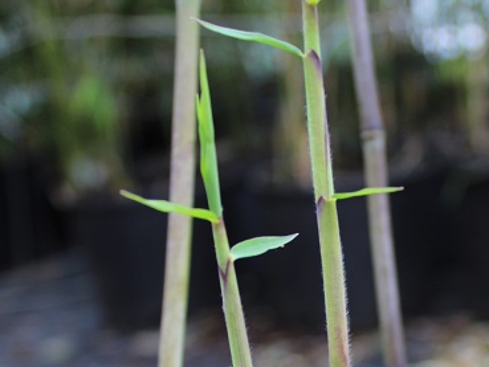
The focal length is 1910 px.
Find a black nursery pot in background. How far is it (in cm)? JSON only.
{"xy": [138, 259], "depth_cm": 313.2}
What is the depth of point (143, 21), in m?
3.33
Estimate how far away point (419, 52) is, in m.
3.33
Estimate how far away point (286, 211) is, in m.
2.89
